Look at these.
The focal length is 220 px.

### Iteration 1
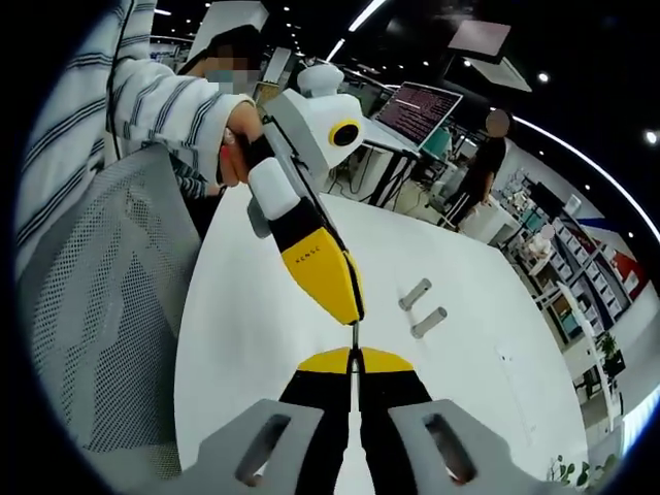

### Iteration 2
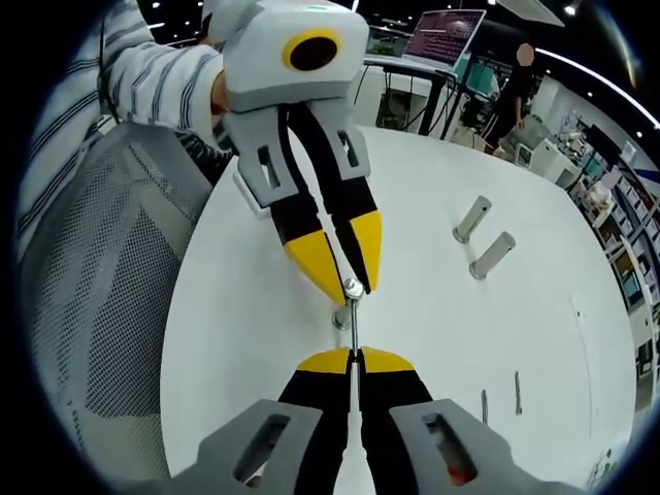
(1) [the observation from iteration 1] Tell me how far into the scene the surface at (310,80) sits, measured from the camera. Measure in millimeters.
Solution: Around 130 millimetres
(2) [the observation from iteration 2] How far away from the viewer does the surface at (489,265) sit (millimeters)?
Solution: Around 201 millimetres
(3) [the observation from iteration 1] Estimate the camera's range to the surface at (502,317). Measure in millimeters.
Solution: Around 476 millimetres
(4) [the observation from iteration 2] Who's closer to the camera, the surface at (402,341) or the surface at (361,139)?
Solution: The surface at (361,139)
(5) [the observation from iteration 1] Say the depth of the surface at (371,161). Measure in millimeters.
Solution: Around 2036 millimetres
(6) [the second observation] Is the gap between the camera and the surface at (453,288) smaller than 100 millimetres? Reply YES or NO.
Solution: NO
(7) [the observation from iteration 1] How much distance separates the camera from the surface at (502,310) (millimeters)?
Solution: Around 499 millimetres
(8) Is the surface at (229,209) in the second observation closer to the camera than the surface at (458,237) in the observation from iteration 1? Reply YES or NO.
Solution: YES
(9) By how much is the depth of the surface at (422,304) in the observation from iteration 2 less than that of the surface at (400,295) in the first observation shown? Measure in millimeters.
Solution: 179 millimetres
